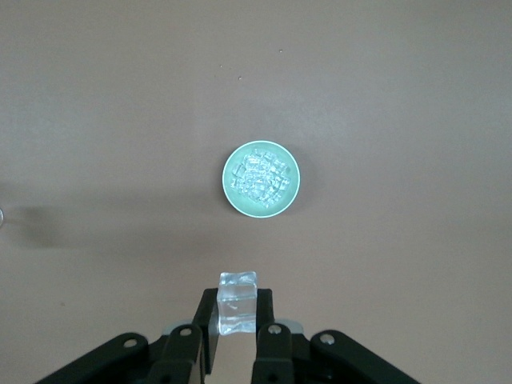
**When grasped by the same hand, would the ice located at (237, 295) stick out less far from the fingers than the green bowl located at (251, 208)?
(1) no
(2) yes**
2

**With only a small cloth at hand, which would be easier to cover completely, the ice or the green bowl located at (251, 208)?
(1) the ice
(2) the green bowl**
1

